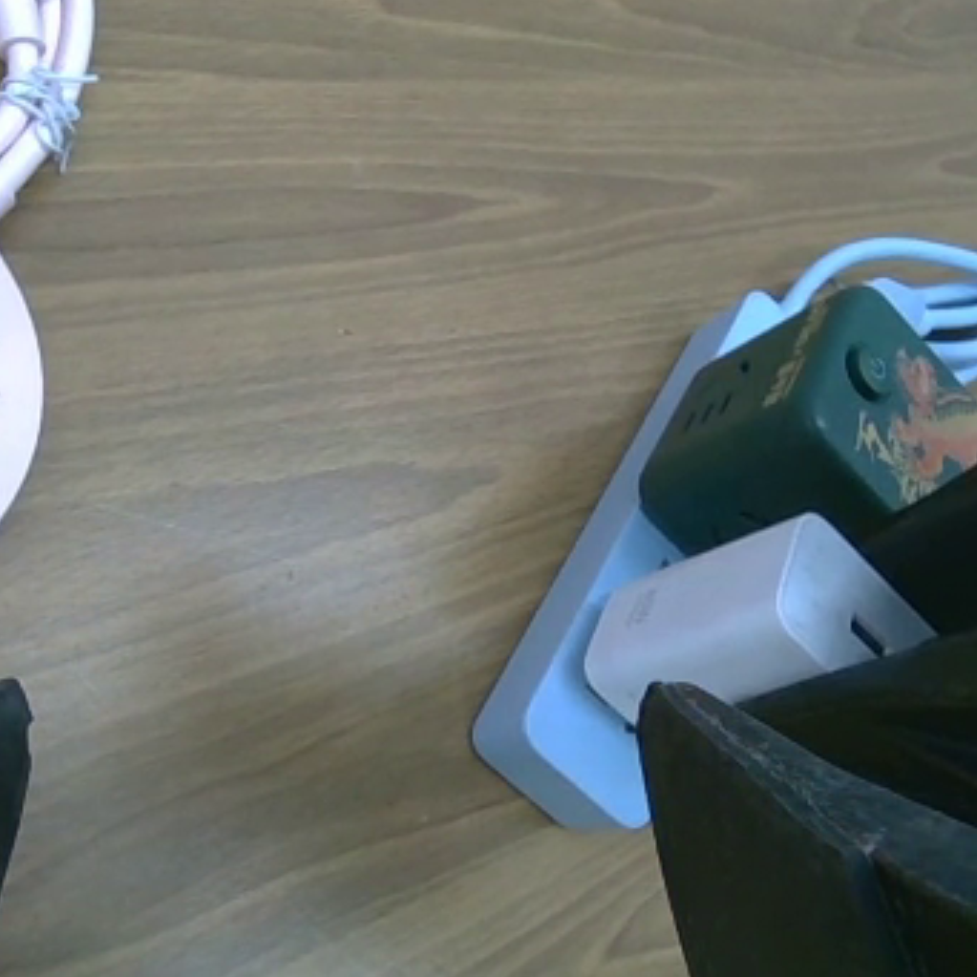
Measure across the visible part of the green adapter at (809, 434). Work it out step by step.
Physical span ≈ 7.8 cm
Opposite edges: (661, 527), (935, 356)
Span in pixels = √((935 − 661)² + (527 − 356)²) = 323 px
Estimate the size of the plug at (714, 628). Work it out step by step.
Physical span ≈ 6.5 cm
Opposite edges: (587, 671), (877, 575)
Span in pixels = √((877 − 587)² + (671 − 575)²) = 305 px
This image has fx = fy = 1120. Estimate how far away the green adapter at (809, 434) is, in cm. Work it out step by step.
Distance from the camera = focal length × physical span ÷ span in pixels = 1120 × 7.8 ÷ 323 = 27.0 cm
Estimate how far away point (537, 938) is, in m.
0.28
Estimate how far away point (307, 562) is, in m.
0.27
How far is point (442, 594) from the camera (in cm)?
29.1
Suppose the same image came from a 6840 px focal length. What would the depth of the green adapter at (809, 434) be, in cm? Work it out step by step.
Distance from the camera = focal length × physical span ÷ span in pixels = 6840 × 7.8 ÷ 323 = 165.2 cm
